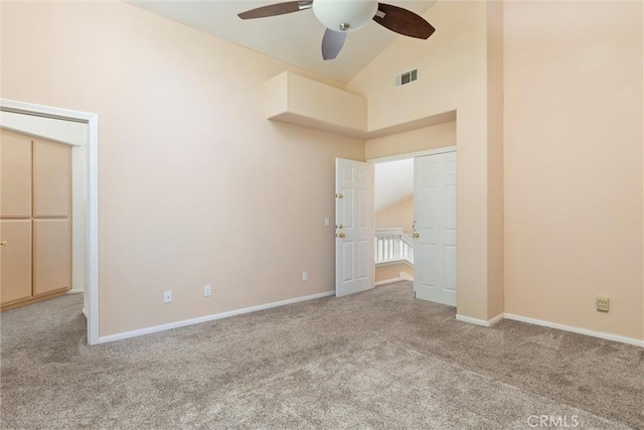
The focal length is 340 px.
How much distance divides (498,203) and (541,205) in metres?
0.42

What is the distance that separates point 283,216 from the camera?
4.52 metres

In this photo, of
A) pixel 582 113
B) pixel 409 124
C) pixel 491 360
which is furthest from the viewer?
pixel 409 124

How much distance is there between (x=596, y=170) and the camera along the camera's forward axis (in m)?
3.29

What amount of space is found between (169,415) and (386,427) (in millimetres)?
1283

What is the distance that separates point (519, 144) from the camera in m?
3.79

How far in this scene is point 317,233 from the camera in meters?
4.92

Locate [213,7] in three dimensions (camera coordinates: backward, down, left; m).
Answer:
(-3.47, -2.14, 1.12)

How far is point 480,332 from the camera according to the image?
344cm

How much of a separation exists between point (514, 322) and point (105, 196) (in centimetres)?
448

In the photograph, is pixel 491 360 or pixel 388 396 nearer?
pixel 388 396

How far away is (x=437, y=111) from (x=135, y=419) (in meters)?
4.10

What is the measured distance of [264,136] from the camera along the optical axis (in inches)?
170

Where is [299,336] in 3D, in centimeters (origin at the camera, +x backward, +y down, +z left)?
(-333, 121, 22)

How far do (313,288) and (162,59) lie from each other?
3382mm

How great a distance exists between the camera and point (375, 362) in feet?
8.98

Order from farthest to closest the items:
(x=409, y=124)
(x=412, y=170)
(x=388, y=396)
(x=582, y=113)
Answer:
(x=412, y=170), (x=409, y=124), (x=582, y=113), (x=388, y=396)

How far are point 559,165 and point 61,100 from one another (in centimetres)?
485

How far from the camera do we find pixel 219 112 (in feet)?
12.9

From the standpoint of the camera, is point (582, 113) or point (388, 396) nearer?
point (388, 396)

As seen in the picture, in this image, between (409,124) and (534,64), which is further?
(409,124)

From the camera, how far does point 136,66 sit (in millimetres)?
3355

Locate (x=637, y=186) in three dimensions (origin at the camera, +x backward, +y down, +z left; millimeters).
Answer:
(-3078, -258, -2890)
